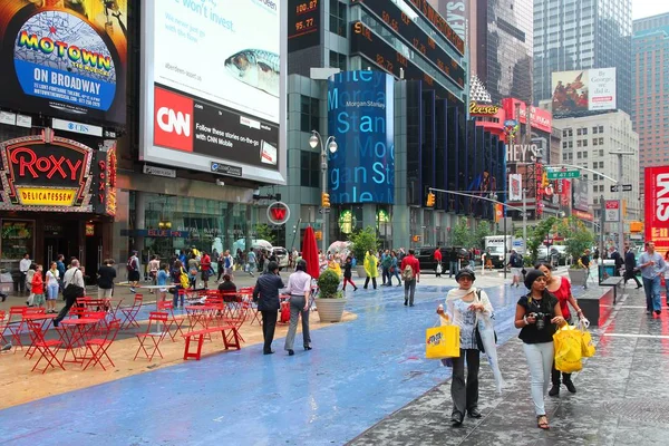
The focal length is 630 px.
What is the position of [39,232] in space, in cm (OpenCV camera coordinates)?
(-1275, 41, 2703)

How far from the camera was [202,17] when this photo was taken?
33188mm

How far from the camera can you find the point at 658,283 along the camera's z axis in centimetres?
1534

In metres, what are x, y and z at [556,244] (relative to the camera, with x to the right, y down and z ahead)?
(25.20, 2.46, 70.81)

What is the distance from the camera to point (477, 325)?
22.0ft

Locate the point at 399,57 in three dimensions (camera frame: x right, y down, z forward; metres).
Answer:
(7.50, -19.04, 71.88)

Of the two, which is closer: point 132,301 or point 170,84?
point 132,301

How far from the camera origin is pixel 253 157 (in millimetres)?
37469

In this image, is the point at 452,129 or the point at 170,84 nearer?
the point at 170,84

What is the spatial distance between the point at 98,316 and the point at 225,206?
28271 millimetres

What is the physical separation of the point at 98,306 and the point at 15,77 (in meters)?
14.1

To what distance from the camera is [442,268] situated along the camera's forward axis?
40719mm

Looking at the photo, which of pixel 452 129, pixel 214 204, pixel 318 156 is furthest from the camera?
pixel 452 129

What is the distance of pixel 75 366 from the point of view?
33.7 feet

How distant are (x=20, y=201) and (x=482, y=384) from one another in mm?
20839

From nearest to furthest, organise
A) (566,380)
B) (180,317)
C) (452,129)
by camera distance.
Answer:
(566,380), (180,317), (452,129)

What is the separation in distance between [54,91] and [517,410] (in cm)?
2354

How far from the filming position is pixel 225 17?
35062 millimetres

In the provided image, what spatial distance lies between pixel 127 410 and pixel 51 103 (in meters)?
20.9

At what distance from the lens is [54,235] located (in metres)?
28.5

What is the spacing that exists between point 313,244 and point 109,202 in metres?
13.6

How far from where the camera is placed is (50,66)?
2491 cm

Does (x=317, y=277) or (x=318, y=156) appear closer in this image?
(x=317, y=277)
